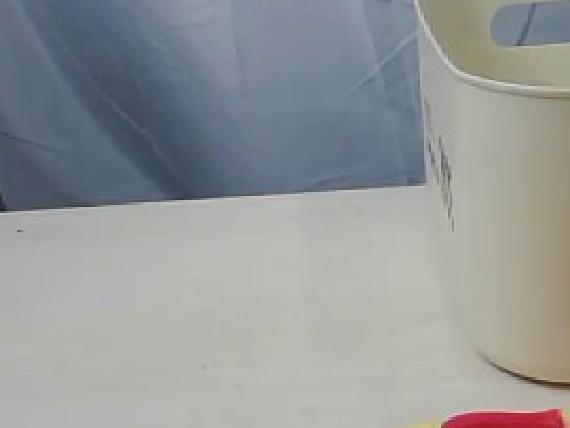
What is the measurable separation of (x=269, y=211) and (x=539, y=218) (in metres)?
0.266

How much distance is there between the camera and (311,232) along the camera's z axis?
648mm

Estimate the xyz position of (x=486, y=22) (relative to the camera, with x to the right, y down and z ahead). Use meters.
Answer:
(0.120, -0.114, 0.642)

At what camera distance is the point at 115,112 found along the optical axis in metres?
0.924

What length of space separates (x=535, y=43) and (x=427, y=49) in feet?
1.087

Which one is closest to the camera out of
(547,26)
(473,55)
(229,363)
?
(229,363)

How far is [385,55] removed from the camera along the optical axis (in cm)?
83.1

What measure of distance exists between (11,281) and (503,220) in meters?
0.304

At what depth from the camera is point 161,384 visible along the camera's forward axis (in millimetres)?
503

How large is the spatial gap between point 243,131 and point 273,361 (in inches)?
15.66

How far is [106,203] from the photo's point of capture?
987mm

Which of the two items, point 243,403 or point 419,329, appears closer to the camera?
point 243,403

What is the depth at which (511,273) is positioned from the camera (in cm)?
46.4

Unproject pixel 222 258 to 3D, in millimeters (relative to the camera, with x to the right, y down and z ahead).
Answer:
(-38, 27, 625)

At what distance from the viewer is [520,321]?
0.472 metres

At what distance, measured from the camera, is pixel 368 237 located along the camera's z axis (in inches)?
25.10

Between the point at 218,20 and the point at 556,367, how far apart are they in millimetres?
458

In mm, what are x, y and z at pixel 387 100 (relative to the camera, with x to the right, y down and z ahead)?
(81, -91, 848)

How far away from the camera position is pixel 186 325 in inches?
21.74

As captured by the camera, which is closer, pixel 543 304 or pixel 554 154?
pixel 554 154

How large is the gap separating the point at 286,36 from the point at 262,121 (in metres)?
0.078

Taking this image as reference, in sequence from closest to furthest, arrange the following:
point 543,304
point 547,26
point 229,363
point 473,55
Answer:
1. point 543,304
2. point 229,363
3. point 473,55
4. point 547,26
